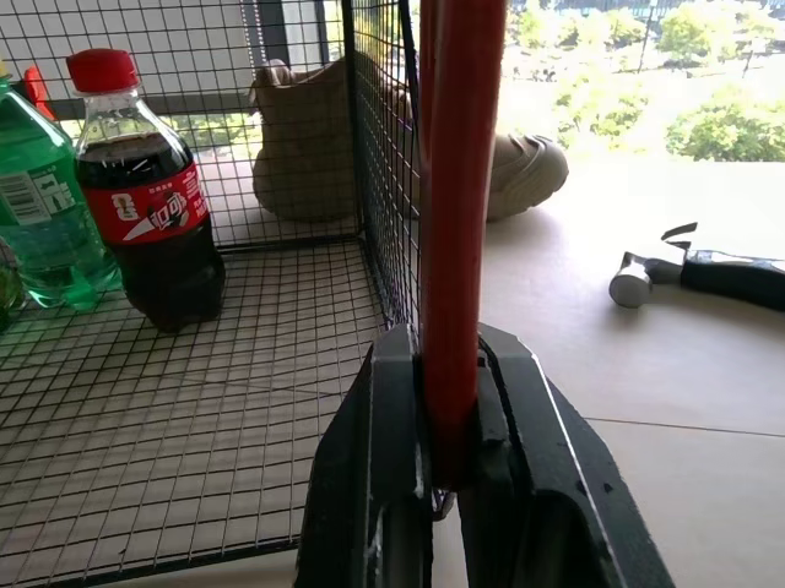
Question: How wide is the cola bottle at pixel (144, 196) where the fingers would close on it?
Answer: 58 mm.

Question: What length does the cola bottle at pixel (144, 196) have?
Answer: 158 mm.

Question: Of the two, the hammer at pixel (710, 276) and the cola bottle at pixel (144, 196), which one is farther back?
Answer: The hammer.

